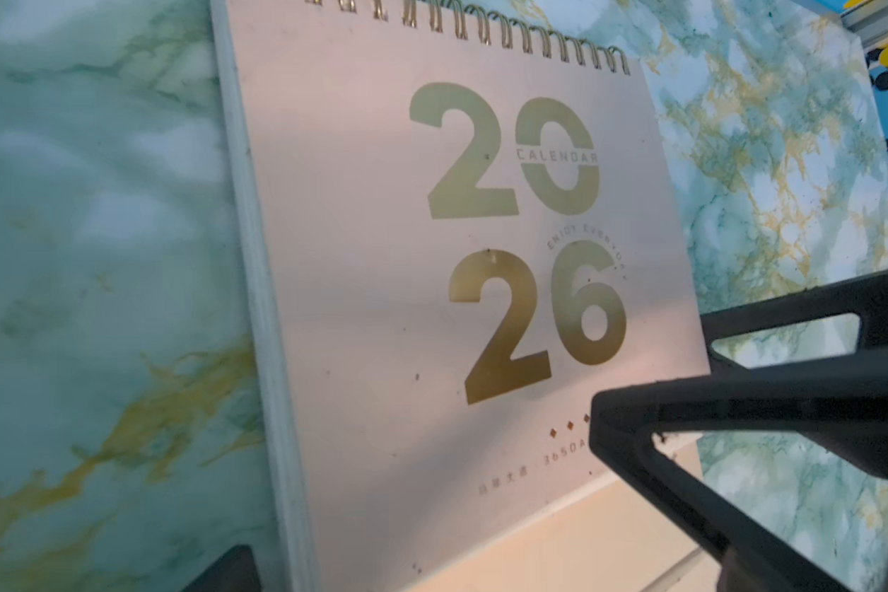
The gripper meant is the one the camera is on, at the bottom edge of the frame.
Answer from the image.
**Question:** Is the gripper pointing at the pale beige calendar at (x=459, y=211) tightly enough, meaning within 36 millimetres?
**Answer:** No.

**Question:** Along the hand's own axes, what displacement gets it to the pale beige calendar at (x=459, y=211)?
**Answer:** 5 millimetres left / 50 millimetres up / 64 millimetres forward.

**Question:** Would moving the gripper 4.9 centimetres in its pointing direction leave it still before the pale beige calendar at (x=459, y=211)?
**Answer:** Yes.

